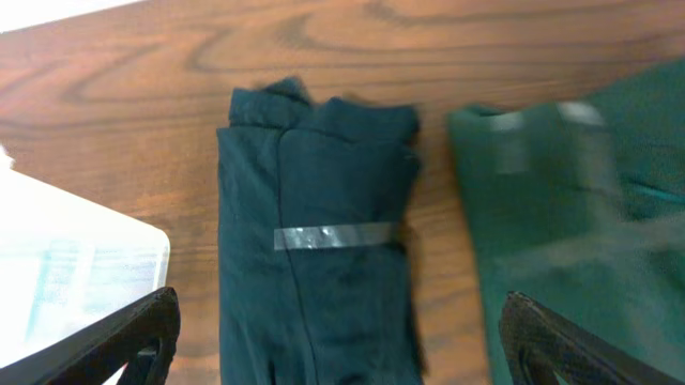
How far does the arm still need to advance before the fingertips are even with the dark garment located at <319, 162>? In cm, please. 13.4 cm
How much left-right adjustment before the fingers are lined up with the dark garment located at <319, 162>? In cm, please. 1.3 cm to the left
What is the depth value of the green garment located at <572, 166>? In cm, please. 17.8 cm
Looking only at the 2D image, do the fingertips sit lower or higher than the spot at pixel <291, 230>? lower
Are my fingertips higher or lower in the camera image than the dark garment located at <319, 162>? lower
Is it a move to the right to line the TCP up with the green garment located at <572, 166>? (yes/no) yes
